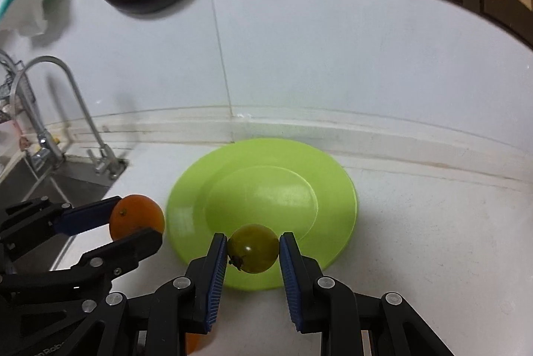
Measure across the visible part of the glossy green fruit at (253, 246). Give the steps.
Physical span ≈ 2.5 cm
Edges: (253, 224), (253, 273)
Apparent span = 273 - 224 = 49 px
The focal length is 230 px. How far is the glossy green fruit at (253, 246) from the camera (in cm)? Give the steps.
Distance = focal length × physical span / apparent span = 230 × 2.5 / 49 = 11.7 cm
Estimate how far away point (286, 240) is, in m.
0.105
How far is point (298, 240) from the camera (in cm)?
22.5
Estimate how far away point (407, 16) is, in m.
0.175
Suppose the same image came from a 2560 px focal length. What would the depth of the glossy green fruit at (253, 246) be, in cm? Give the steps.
Distance = focal length × physical span / apparent span = 2560 × 2.5 / 49 = 130.6 cm
